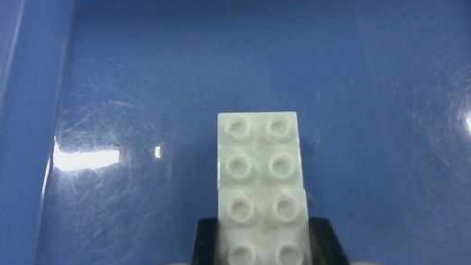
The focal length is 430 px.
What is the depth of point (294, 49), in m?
0.212
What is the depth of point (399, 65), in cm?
20.7
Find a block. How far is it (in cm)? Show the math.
Location: (260, 165)
Opposite edges: (218, 200), (306, 199)
Size in pixels = √((306 − 218)² + (200 − 199)²) = 88 px
Real size ≈ 3.2 cm
Distance from the camera = focal length × real size ÷ size in pixels = 430 × 3.2 ÷ 88 = 15.6 cm
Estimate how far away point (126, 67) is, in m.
0.207
